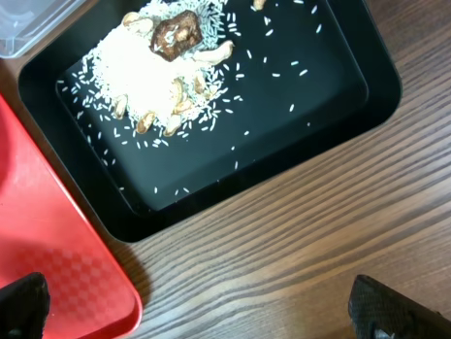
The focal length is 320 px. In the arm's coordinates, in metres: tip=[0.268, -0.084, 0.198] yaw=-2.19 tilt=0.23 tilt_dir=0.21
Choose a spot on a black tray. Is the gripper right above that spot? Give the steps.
Black tray: pixel (344, 96)
Spot straight below the gripper: (238, 153)
Offset right in the picture ≈ 0.085 m
Offset up in the picture ≈ 0.052 m
Picture right, in the arm's axes = (cos(yaw), sin(yaw)) = (cos(-2.19), sin(-2.19)) = (-0.580, -0.814)
Picture up, in the arm's axes = (-sin(yaw), cos(yaw)) = (0.814, -0.580)
Move = offset right × picture right + offset up × picture up = 0.085 × (-0.580, -0.814) + 0.052 × (0.814, -0.580) = (-0.007, -0.099) m
New position = tip + move = (0.268, -0.084) + (-0.007, -0.099) = (0.261, -0.183) m
Length of the move = √((-0.007)² + (-0.099)²) = 0.099 m
Lined up (within 0.02 m)? 0.099 ≥ 0.02, so no
